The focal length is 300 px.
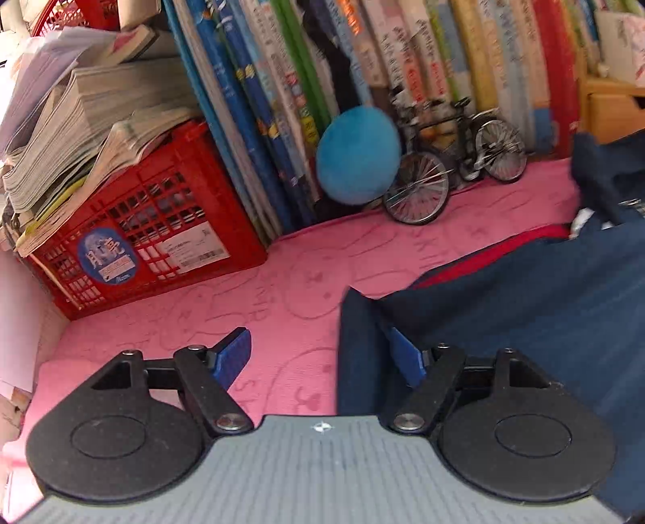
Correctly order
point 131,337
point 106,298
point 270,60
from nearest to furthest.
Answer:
point 270,60 → point 131,337 → point 106,298

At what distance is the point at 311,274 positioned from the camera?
0.764ft

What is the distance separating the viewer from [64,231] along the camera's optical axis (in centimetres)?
24.9

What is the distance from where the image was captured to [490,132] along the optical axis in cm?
23.2

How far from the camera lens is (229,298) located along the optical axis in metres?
0.25

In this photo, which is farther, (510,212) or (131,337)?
(131,337)

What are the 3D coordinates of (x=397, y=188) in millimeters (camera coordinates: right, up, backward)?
(62, 61, -240)

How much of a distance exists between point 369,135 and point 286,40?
0.10 metres

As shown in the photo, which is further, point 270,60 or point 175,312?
point 175,312

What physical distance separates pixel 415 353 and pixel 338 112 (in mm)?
187

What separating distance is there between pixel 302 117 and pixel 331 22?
0.290 ft

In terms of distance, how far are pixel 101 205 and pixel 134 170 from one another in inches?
2.47

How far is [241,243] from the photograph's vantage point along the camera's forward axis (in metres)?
0.26

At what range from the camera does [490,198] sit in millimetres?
226

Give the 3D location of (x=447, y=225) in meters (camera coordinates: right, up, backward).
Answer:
(0.098, 0.028, -0.221)

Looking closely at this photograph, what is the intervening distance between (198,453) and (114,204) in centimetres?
26.9

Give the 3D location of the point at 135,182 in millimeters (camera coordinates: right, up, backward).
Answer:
(-162, 69, -220)

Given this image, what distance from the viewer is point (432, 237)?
218 mm

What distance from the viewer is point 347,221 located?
0.851 feet

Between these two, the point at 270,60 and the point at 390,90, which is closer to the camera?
the point at 270,60

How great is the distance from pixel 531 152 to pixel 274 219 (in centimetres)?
28.0

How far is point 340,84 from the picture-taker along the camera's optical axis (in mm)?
200

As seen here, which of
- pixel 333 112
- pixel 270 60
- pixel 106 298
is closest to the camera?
pixel 270 60
